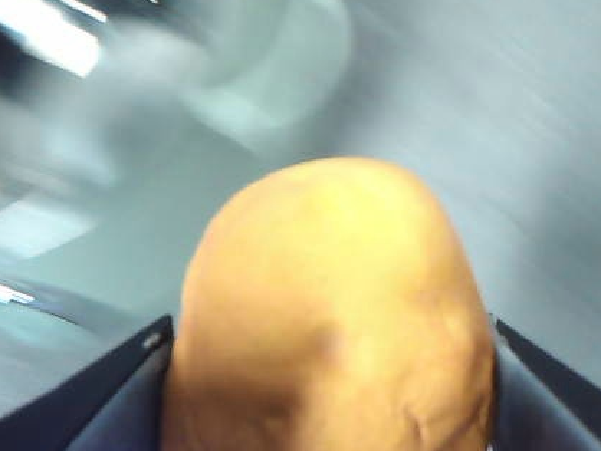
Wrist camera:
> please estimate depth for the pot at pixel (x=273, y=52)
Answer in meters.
0.261
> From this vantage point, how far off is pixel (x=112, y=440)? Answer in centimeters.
9.8
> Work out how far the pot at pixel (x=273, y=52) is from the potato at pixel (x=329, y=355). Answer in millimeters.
192
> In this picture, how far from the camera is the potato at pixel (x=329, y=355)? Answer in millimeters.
91
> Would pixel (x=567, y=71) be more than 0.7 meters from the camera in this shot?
nope
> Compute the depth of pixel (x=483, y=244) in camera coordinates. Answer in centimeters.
32.3
